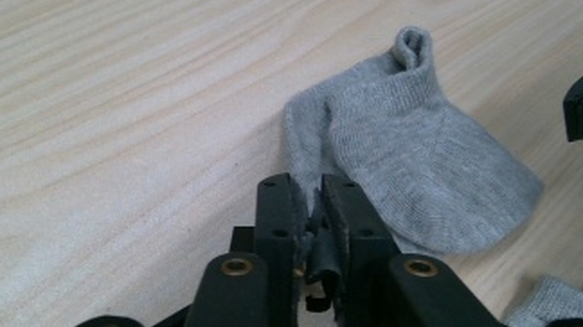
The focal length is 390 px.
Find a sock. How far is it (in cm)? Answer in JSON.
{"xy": [452, 193], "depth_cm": 13.2}
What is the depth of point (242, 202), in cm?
13.2
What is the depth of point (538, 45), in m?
0.187
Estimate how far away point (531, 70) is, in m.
0.178
